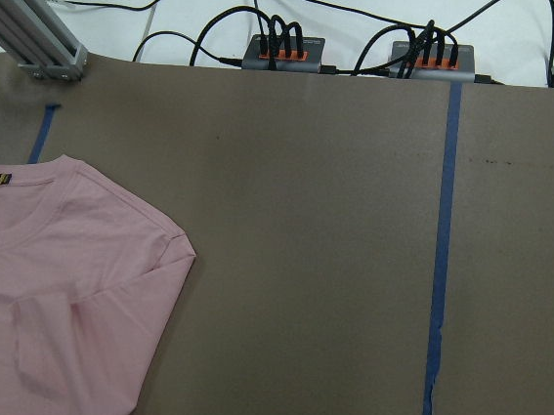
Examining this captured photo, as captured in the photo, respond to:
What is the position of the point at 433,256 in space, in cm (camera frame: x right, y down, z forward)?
(12.9, 4.0, 37.0)

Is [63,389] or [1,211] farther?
[1,211]

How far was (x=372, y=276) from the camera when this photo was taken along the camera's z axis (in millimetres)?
372

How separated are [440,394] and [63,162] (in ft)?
1.309

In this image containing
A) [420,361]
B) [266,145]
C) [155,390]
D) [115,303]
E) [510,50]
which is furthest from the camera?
[510,50]

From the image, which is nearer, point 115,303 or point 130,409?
point 130,409

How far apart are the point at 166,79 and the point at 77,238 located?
18.1cm

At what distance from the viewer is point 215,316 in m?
0.382

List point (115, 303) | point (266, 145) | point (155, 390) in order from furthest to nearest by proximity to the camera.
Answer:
point (266, 145) → point (115, 303) → point (155, 390)

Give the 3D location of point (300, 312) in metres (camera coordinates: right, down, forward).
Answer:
(0.019, 0.087, 0.372)

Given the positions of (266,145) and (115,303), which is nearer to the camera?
(115,303)

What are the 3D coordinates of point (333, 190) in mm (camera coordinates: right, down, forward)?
(51, -15, 402)

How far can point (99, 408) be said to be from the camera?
0.370 meters

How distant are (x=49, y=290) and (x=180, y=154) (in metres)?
0.172

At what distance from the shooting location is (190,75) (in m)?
0.465

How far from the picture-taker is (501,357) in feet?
1.107

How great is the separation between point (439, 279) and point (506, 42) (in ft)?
1.113

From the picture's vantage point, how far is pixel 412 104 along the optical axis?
1.370 feet

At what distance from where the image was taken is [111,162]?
446 millimetres

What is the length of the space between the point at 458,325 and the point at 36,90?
1.554ft

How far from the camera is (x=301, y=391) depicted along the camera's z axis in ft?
1.155

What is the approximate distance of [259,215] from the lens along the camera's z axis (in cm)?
40.5

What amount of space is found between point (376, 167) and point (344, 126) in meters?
0.051
